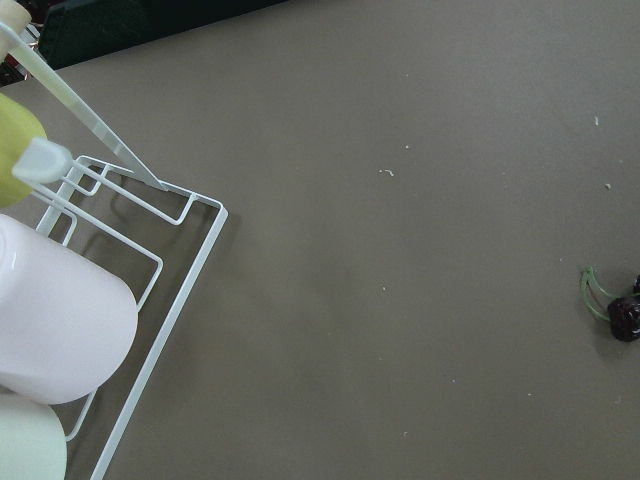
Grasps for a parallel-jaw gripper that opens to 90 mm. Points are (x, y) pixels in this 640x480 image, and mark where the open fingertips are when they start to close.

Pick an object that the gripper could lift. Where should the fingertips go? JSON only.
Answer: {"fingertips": [[23, 197], [92, 234]]}

